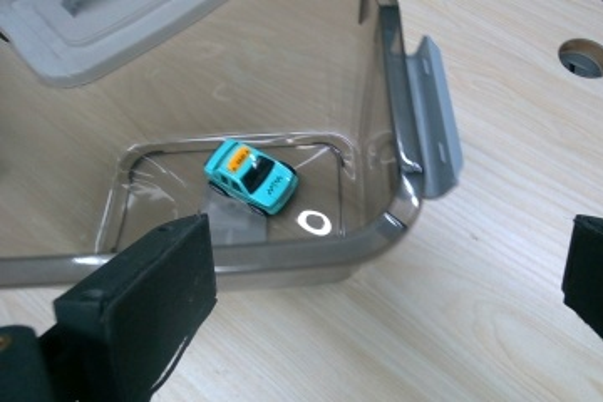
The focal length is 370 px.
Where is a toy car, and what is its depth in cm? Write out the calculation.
Location: (250, 178)
Opposite edges: (210, 158), (290, 196)
Span in the image = sqrt((290 - 210)^2 + (196 - 158)^2) = 89 px
True span: about 6.4 cm
Depth = focal length * true span / span in the image = 370 * 6.4 / 89 = 26.6 cm
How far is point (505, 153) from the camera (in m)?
0.297
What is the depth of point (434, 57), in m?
0.182
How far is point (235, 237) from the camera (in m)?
0.267
